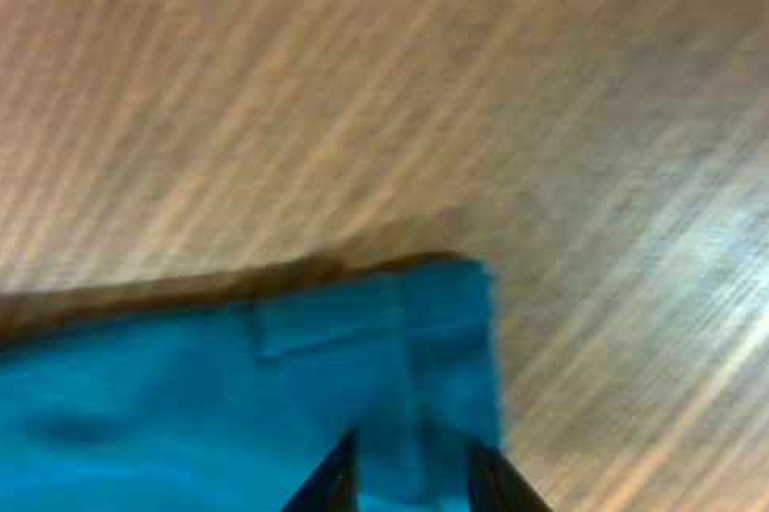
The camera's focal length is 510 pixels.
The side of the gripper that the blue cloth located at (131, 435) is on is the left.
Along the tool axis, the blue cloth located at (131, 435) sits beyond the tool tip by 0.007 m.
